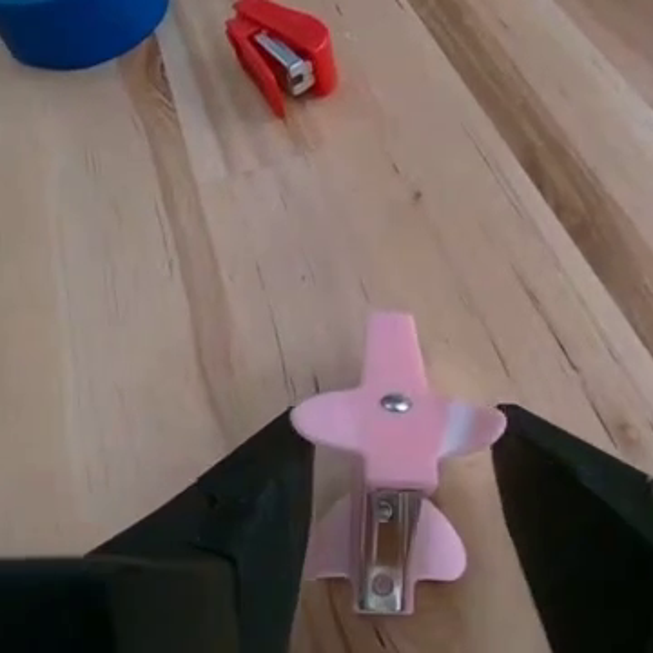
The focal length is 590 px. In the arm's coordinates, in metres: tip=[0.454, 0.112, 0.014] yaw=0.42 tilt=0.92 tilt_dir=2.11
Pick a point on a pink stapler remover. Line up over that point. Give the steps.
Pink stapler remover: at (390, 476)
Going straight down, the gripper lands at: (410, 426)
Error right in the image ≈ -0.002 m
Error up in the image ≈ -0.017 m
Image right, in the arm's axes = (cos(yaw), sin(yaw)) = (cos(0.42), sin(0.42)) = (0.913, 0.408)
Image up, in the arm's axes = (-sin(yaw), cos(yaw)) = (-0.408, 0.913)
Move = error right * image right + error up * image up = -0.002 * (0.913, 0.408) + (-0.017) * (-0.408, 0.913) = (0.005, -0.016) m
Target = tip + move = (0.454, 0.112) + (0.005, -0.016) = (0.459, 0.096) m
Length of the move = sqrt(0.005^2 + (-0.016)^2) = 0.017 m
Lined up before the move (within 0.02 m)? 0.017 < 0.02, so yes
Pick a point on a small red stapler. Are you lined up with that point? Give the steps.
Small red stapler: at (282, 46)
Going straight down, the gripper lands at: (410, 426)
Error right in the image ≈ -0.033 m
Error up in the image ≈ 0.127 m
Image right, in the arm's axes = (cos(yaw), sin(yaw)) = (cos(0.42), sin(0.42)) = (0.913, 0.408)
Image up, in the arm's axes = (-sin(yaw), cos(yaw)) = (-0.408, 0.913)
Move = error right * image right + error up * image up = -0.033 * (0.913, 0.408) + 0.127 * (-0.408, 0.913) = (-0.082, 0.102) m
Target = tip + move = (0.454, 0.112) + (-0.082, 0.102) = (0.372, 0.214) m
Length of the move = sqrt((-0.082)^2 + 0.102^2) = 0.131 m
Lined up (within 0.02 m)? 0.131 >= 0.02, so no
